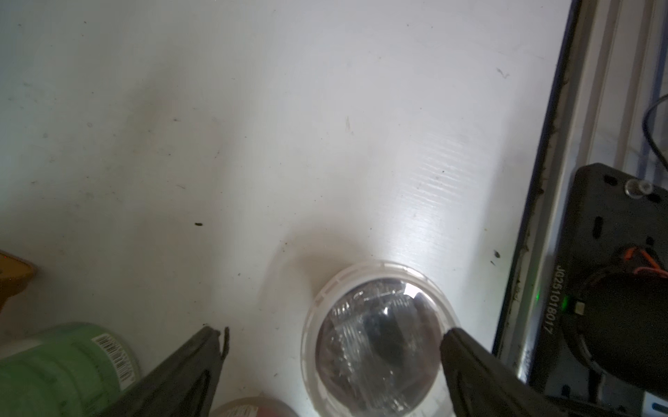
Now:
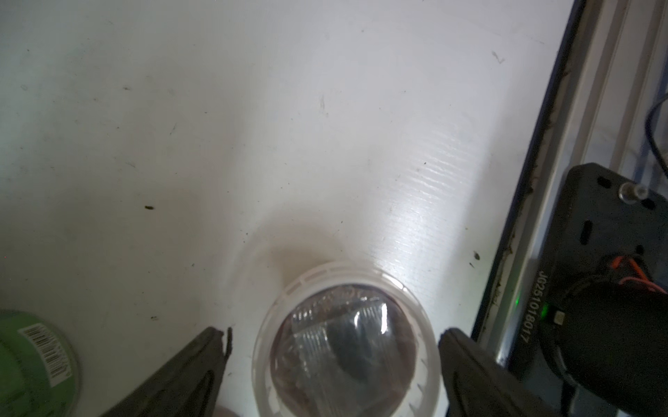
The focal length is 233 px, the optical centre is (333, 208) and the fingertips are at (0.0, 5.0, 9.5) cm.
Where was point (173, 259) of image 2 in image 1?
[220, 269]
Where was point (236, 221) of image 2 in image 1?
[276, 233]
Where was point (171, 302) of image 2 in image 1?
[219, 309]
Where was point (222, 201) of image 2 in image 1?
[262, 215]
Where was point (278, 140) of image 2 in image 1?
[310, 158]
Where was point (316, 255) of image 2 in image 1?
[345, 260]
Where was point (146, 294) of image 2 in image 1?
[197, 302]
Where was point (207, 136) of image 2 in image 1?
[247, 158]
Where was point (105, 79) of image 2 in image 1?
[158, 113]
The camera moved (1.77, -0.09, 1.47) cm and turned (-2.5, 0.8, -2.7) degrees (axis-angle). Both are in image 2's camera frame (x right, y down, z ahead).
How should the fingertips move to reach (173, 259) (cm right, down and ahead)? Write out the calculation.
Match in image 1: (220, 269)
Lens distortion: small
Without the rotation = (220, 269) rotated by (2.5, -0.8, 2.7) degrees = (215, 253)
Parallax in x = 215 - 173 = 42 px
Pixels from centre = 215 - 333 = -118 px
Depth = (focal length * move right - pixels from centre * move ahead) / parallax = (233 * 1.77 - (-118) * 1.47) / 42 = (412.41 - (-173.46)) / 42 = 585.87 / 42 = 13.9 cm
Right of the camera = (x - centre x) * depth / focal length = (173 - 333) * 13.9 / 233 = -9.5 cm
Down from the camera = (y - centre y) * depth / focal length = (259 - 208) * 13.9 / 233 = 3.0 cm
From the fingertips = (right, down, depth) - fingertips = (-9.5, 3.0, 13.9) - (0.0, 5.0, 9.5) = (-9.5, -2.0, 4.4) cm
Between the fingers? no
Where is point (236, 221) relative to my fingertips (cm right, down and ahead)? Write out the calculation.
Match in image 1: (276, 233)
Lens distortion: small
Without the rotation = (276, 233) rotated by (2.5, -0.8, 2.7) degrees = (272, 220)
Parallax in x = 272 - 236 = 36 px
Pixels from centre = 272 - 333 = -61 px
Depth = (focal length * move right - pixels from centre * move ahead) / parallax = (233 * 1.77 - (-61) * 1.47) / 36 = (412.41 - (-89.67)) / 36 = 502.08 / 36 = 13.9 cm
Right of the camera = (x - centre x) * depth / focal length = (236 - 333) * 13.9 / 233 = -5.8 cm
Down from the camera = (y - centre y) * depth / focal length = (221 - 208) * 13.9 / 233 = 0.8 cm
From the fingertips = (right, down, depth) - fingertips = (-5.8, 0.8, 13.9) - (0.0, 5.0, 9.5) = (-5.8, -4.2, 4.4) cm
Between the fingers? no
